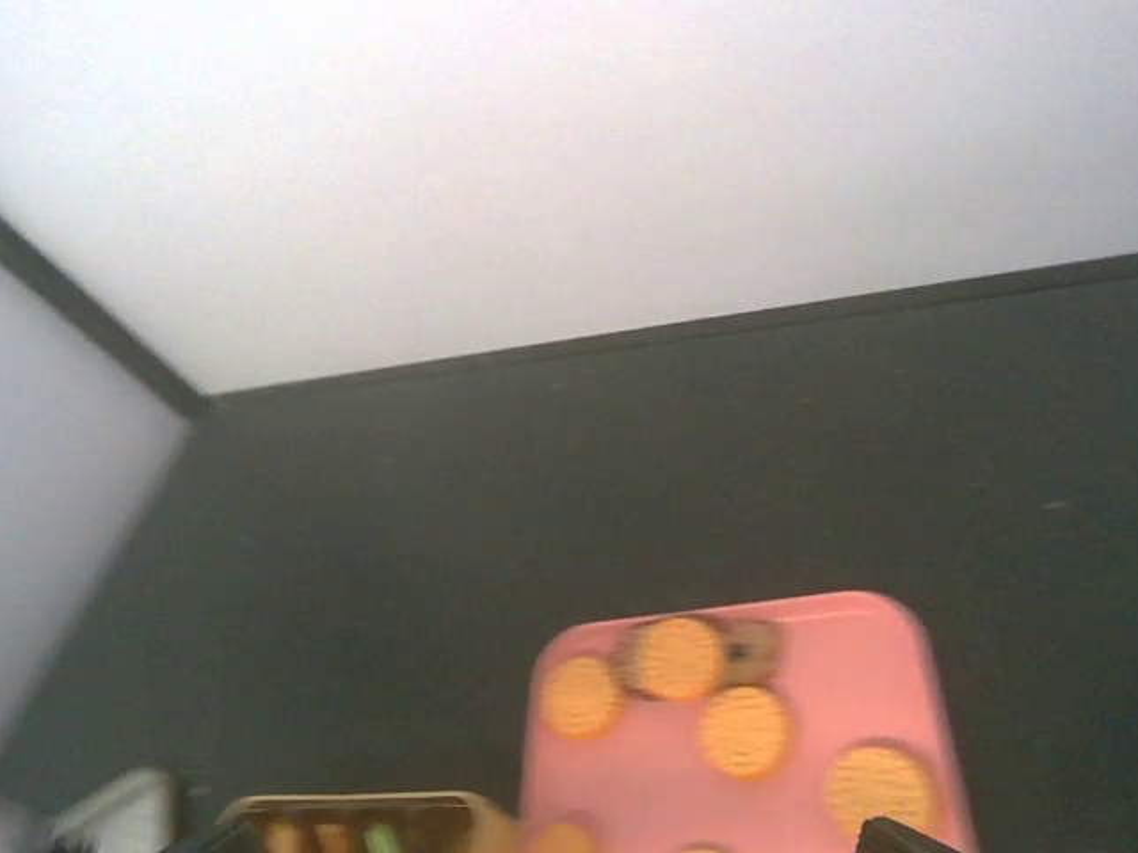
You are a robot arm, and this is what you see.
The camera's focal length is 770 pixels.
Tell me the distance from the viewpoint to the orange cookie near 744,724. 40.2cm
Set the gripper width for the orange cookie near 744,724: how wide is it? 4.7cm
how far away is the orange cookie near 744,724 from the pink tray near 628,782 7.3cm
